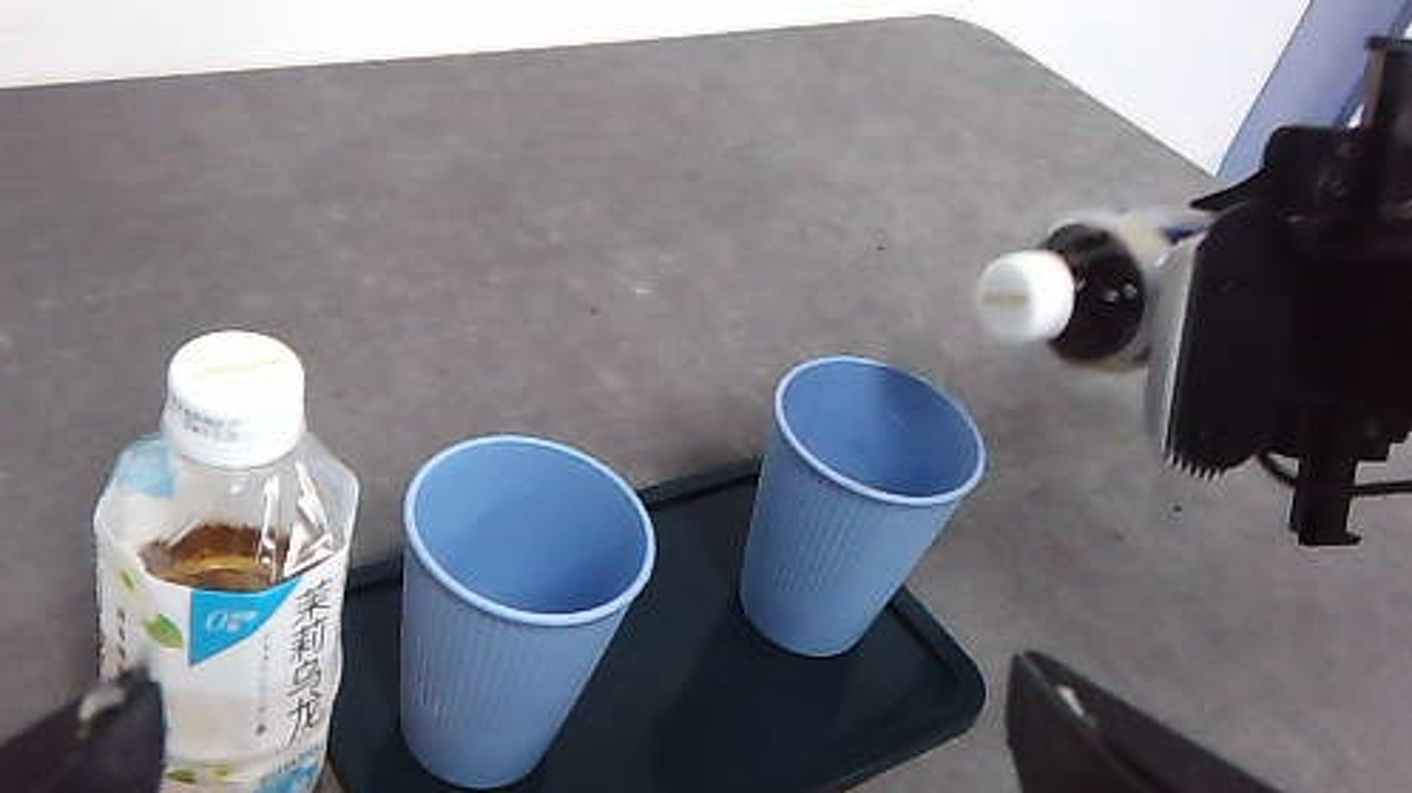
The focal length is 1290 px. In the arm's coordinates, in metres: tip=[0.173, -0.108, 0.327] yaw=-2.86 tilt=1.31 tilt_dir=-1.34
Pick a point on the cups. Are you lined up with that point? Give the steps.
Cups: pixel (870, 504)
Where the gripper would land if lowered straight down: below the image
Error right in the image ≈ 0.139 m
Error up in the image ≈ 0.278 m
Image right, in the arm's axes = (cos(yaw), sin(yaw)) = (cos(-2.86), sin(-2.86)) = (-0.961, -0.278)
Image up, in the arm's axes = (-sin(yaw), cos(yaw)) = (0.278, -0.961)
Move = error right * image right + error up * image up = 0.139 * (-0.961, -0.278) + 0.278 * (0.278, -0.961) = (-0.056, -0.306) m
Goal = tip + move = (0.173, -0.108) + (-0.056, -0.306) = (0.117, -0.414) m
Length of the move = sqrt((-0.056)^2 + (-0.306)^2) = 0.311 m
Lined up (within 0.02 m)? 0.311 >= 0.02, so no
